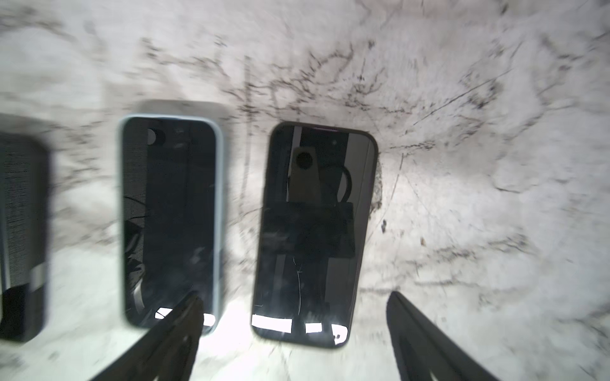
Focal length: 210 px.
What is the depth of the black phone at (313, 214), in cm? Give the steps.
Real size ≈ 15.7 cm
Opposite edges: (295, 344), (326, 125)
Apparent size = √((326 − 295)² + (344 − 125)²) = 221 px
Depth = focal length × real size / apparent size = 210 × 15.7 / 221 = 14.9 cm
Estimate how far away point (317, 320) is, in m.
0.164
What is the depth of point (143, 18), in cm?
15.1
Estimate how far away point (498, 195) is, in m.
0.154
